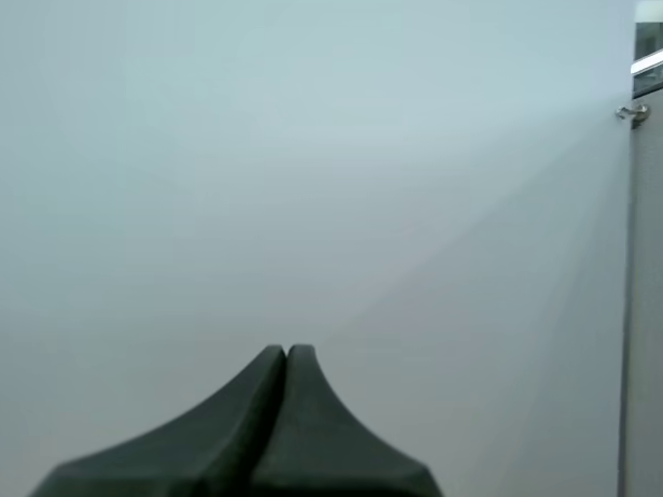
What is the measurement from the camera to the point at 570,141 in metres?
0.523

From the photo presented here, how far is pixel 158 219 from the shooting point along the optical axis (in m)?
0.532

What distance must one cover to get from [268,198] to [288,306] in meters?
0.140

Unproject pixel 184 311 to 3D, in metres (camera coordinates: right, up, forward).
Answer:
(-0.190, -0.082, 0.543)

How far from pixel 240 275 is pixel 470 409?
13.91 inches

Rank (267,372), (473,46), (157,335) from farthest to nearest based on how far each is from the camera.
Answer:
1. (157,335)
2. (473,46)
3. (267,372)

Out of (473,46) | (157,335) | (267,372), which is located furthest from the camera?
(157,335)

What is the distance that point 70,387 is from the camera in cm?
55.6

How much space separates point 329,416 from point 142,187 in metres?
0.523

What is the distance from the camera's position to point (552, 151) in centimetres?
52.4

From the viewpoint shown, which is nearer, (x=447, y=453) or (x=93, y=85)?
(x=93, y=85)

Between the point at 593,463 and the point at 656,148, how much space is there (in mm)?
423

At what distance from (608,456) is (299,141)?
0.593 m

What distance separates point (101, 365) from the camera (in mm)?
552

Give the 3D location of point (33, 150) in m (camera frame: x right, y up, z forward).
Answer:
(-0.375, 0.124, 0.527)

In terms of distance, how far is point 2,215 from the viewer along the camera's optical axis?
535 mm

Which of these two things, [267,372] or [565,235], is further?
[565,235]

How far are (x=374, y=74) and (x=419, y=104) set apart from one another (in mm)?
67

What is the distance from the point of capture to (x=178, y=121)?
52.0cm

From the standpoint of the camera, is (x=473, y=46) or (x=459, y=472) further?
(x=459, y=472)

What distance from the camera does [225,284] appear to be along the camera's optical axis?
0.539m

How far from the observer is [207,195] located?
0.529m

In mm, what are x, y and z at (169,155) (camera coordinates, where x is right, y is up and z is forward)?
(-202, 117, 524)
